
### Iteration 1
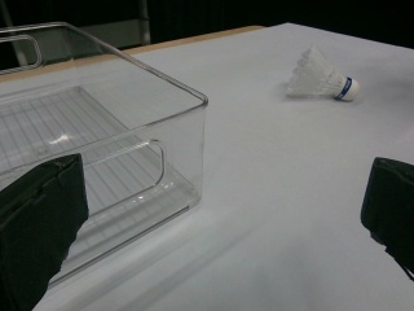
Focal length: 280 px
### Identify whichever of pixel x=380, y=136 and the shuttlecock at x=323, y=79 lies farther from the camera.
The shuttlecock at x=323, y=79 is more distant.

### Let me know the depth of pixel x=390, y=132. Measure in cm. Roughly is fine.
29 cm or so.

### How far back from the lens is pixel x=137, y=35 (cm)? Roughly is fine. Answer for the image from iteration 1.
It's roughly 177 cm from the lens.


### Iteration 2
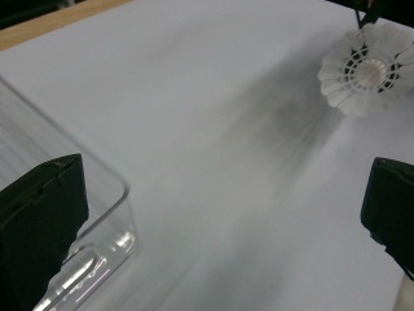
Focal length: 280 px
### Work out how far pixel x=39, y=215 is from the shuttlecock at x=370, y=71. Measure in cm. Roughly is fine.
24 cm

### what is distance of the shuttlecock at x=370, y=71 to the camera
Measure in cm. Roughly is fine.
About 22 cm from the camera.

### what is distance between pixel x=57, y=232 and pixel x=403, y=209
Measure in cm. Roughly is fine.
Estimated: 9 cm.


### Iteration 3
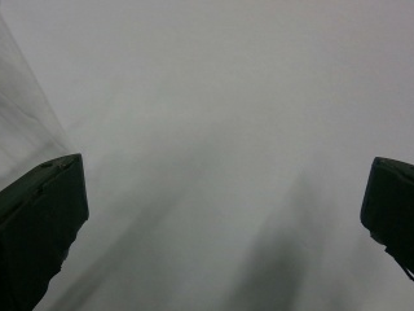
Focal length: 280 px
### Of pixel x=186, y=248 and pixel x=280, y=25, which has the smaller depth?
The closer one is pixel x=186, y=248.

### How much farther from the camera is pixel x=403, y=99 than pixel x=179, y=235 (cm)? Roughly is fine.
Roughly 6 cm.

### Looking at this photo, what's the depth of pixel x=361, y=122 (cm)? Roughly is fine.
Its depth is about 16 cm.

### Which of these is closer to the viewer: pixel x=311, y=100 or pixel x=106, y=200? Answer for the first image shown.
Pixel x=106, y=200 is closest.

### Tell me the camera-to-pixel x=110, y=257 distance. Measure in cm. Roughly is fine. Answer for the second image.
About 20 cm.

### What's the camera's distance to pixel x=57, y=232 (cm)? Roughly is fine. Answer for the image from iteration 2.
Looks like 7 cm.

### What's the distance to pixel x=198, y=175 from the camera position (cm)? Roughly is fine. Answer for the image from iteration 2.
About 26 cm from the camera.

